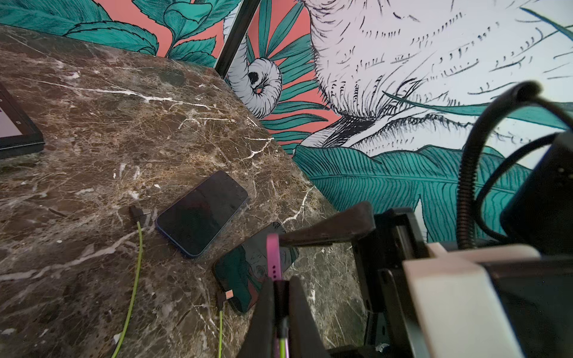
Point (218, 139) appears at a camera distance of 0.435m.
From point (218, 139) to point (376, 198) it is 0.439m.
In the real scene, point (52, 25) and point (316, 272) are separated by 0.639m, point to point.
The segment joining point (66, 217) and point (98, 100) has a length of 0.199m.
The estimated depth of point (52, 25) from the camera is 0.363m.
